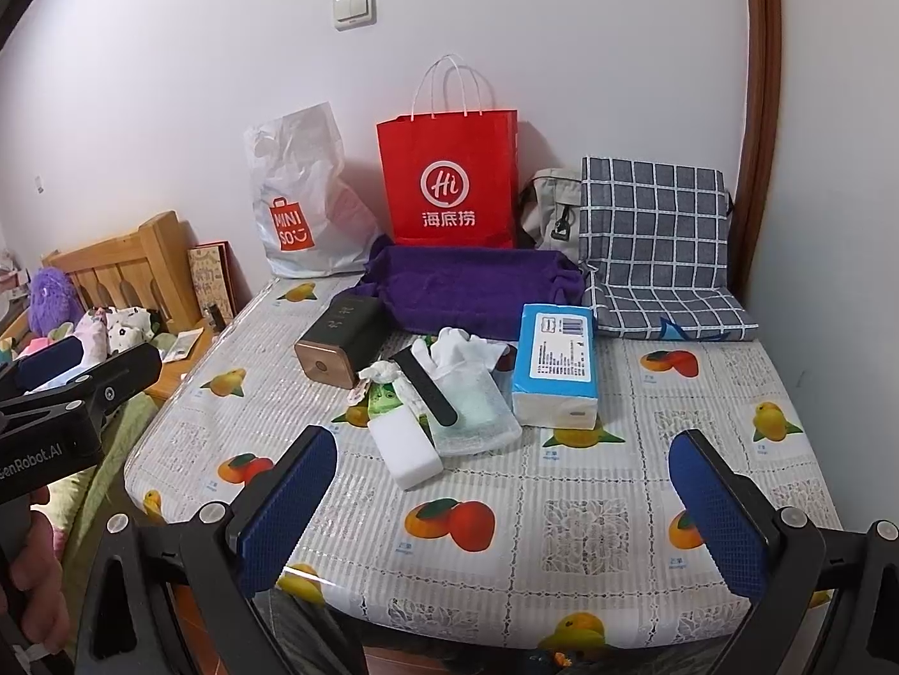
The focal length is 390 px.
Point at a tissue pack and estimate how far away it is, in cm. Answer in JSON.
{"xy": [555, 362], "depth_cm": 42.3}
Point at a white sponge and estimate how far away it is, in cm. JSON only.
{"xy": [410, 452], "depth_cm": 36.1}
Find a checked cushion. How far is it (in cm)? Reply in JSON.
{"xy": [656, 228], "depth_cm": 60.7}
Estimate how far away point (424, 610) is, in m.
0.257
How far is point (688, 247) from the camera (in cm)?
61.4
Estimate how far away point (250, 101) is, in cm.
66.6
